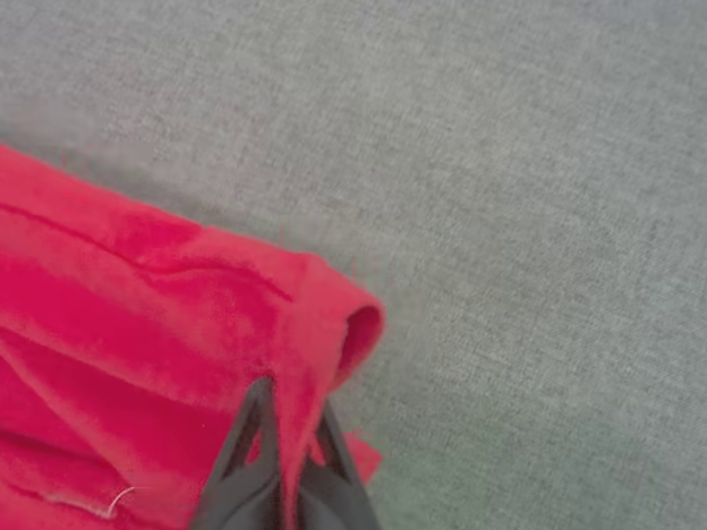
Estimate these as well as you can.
**Give me the depth of the red cloth at column 8, row 343. Round it. Answer in a sentence.**
The image puts the red cloth at column 8, row 343 at a depth of 6 inches.

**Distance between the spot at column 152, row 212 and the red cloth at column 8, row 343 please
Round it. Answer in a sentence.**
A straight line from the spot at column 152, row 212 to the red cloth at column 8, row 343 would be 2 inches long.

**How far away from the viewer does the spot at column 477, row 165 sit? Round it. Answer in a sentence.**
The depth of the spot at column 477, row 165 is 8 inches.

